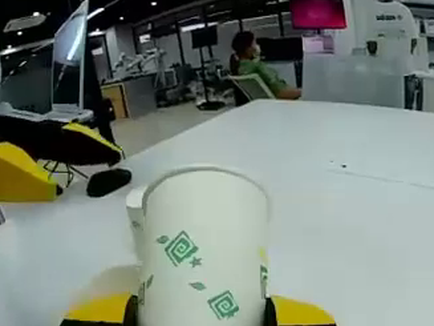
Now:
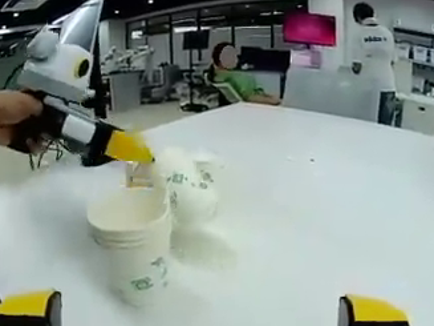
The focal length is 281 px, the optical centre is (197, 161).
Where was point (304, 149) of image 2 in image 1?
[331, 150]
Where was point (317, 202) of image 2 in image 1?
[353, 222]
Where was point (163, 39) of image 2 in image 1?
[172, 39]
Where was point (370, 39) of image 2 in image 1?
[383, 17]
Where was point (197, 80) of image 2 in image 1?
[210, 77]
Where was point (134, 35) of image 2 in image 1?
[142, 39]
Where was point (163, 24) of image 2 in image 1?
[170, 25]
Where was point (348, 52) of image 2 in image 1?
[359, 33]
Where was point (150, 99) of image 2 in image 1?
[166, 101]
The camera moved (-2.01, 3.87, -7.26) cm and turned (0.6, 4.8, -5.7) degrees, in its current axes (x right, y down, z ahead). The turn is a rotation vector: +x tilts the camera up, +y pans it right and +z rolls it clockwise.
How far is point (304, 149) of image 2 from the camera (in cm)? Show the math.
In image 1: (331, 150)
Lens distortion: too large to triangulate
Estimated depth ≈ 67.2 cm
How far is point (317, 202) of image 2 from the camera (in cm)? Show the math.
In image 1: (353, 222)
Lens distortion: too large to triangulate
Estimated depth ≈ 42.3 cm
